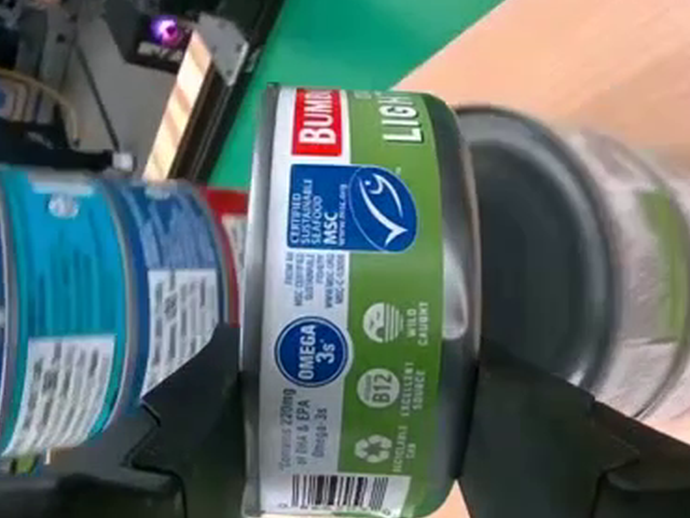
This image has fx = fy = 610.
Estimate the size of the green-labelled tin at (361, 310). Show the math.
Actual span ≈ 7.0 cm
Edges: (352, 515), (371, 93)
Apparent span = √((371 - 352)² + (515 - 93)²) = 422 px
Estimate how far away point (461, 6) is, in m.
0.424
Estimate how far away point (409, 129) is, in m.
0.096
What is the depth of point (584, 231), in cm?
11.9
